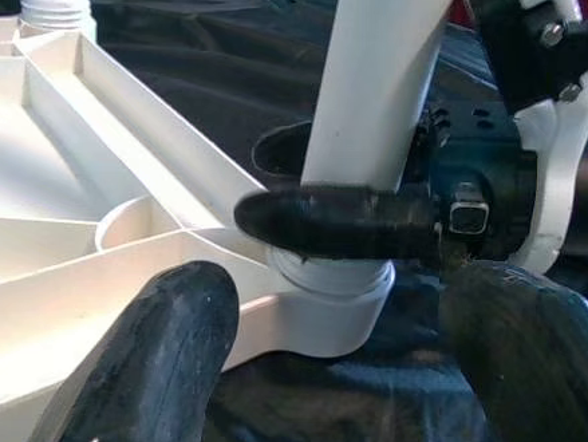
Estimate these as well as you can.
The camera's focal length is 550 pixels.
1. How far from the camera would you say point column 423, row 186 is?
around 19.7 cm
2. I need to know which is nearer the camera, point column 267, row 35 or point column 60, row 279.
point column 60, row 279
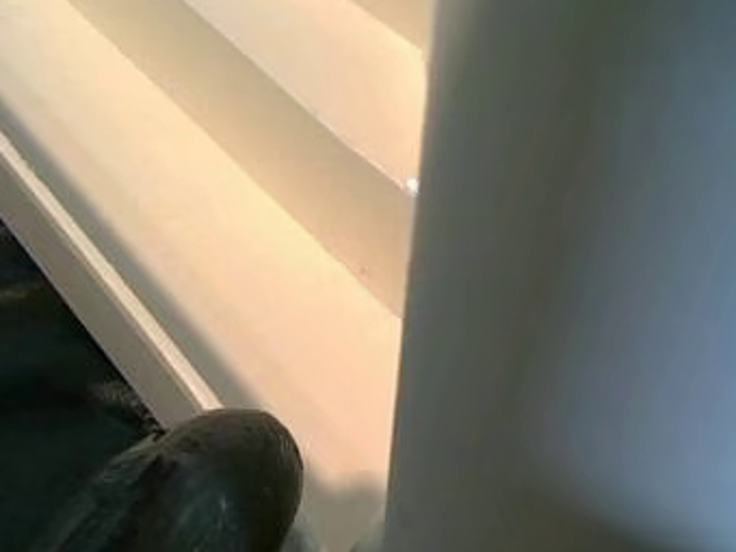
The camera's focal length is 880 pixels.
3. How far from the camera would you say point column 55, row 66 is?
around 20.7 cm
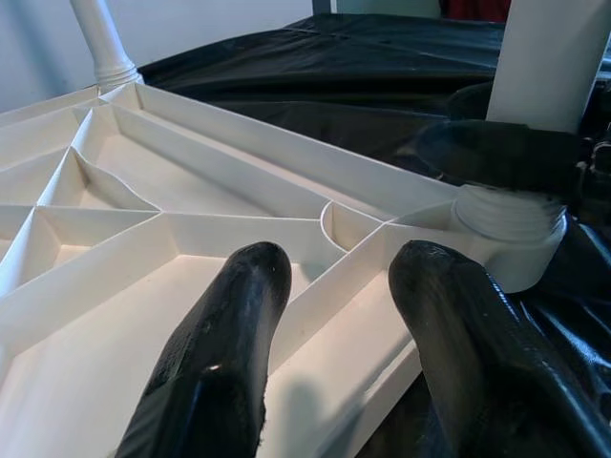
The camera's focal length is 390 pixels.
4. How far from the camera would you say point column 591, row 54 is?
around 13.1 cm
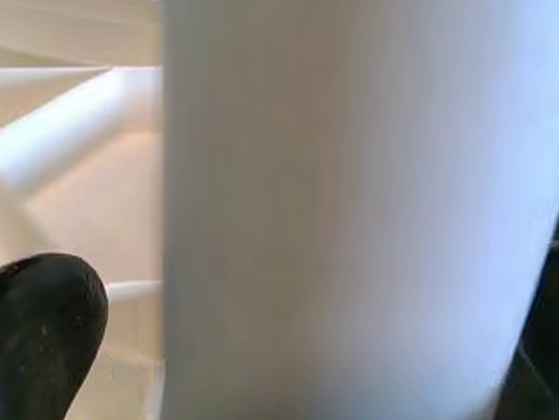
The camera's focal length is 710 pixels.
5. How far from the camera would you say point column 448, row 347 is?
around 6.7 cm
